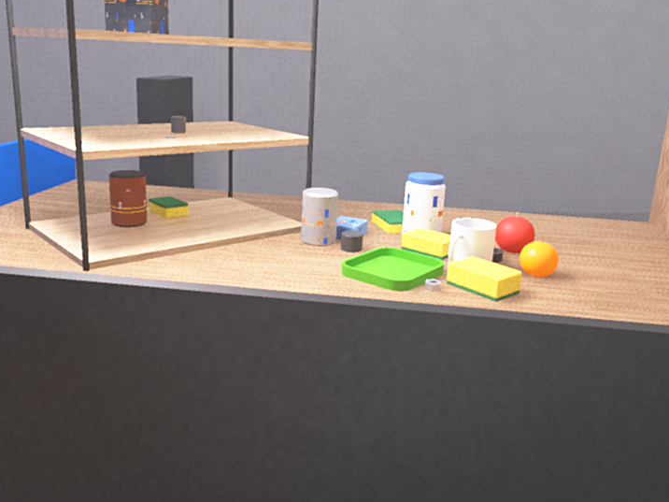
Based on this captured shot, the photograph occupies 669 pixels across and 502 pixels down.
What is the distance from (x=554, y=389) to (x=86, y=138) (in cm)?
97.8

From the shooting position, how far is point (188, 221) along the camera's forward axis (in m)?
1.44

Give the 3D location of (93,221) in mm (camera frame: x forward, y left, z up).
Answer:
(1402, 519, 65)

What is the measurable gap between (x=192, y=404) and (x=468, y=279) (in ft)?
2.02

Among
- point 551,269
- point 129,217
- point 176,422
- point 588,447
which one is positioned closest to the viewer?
point 588,447

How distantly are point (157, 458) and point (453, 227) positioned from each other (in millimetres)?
733

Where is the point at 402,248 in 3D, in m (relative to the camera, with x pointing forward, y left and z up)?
(1.358, -0.142, 0.006)

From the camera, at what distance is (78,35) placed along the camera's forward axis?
1035 millimetres

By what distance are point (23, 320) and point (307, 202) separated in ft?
2.46

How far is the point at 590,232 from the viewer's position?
1573mm

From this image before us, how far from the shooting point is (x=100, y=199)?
5.423 feet

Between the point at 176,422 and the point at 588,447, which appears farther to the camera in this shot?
the point at 176,422

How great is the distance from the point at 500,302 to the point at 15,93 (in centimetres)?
101.2

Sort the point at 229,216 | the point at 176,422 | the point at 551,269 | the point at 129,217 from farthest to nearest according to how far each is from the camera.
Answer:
the point at 229,216 > the point at 129,217 > the point at 551,269 > the point at 176,422

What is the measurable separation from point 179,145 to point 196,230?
0.744 feet

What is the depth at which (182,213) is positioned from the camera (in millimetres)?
1473

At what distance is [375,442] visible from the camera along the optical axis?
0.64 metres

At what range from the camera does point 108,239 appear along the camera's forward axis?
1.28 meters

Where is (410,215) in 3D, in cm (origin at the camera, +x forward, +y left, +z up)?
(140.3, -16.5, 7.7)

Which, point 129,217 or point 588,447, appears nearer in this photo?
point 588,447

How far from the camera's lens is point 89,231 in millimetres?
1326

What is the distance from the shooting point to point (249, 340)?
62.1 cm
